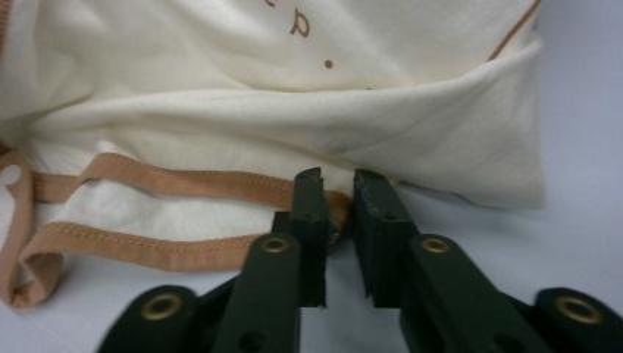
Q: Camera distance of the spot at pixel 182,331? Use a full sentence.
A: The depth of the spot at pixel 182,331 is 5.2 centimetres.
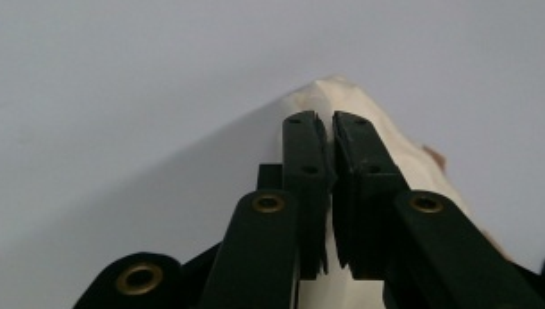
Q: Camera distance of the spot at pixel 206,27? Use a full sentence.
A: The depth of the spot at pixel 206,27 is 22.3 centimetres.
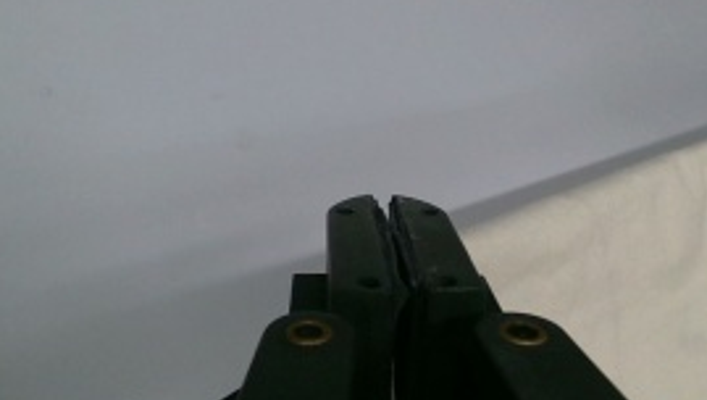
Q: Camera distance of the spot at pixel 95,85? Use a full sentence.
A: The depth of the spot at pixel 95,85 is 18.6 centimetres.
